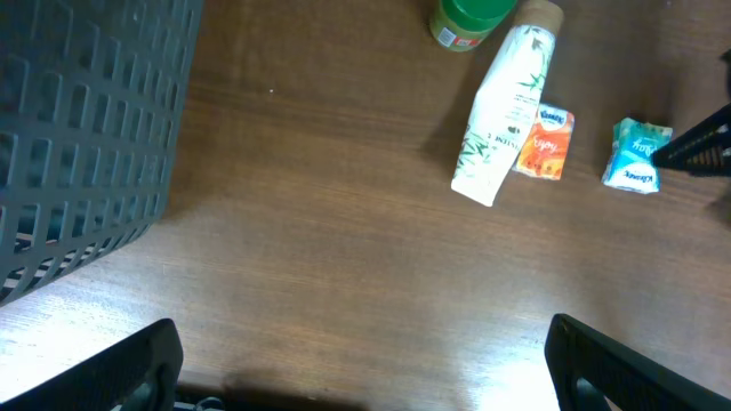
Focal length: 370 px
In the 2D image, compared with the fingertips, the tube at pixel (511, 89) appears higher.
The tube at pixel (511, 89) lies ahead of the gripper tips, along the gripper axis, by 13 inches.
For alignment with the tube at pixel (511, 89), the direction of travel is right.
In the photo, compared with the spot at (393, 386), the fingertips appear higher.
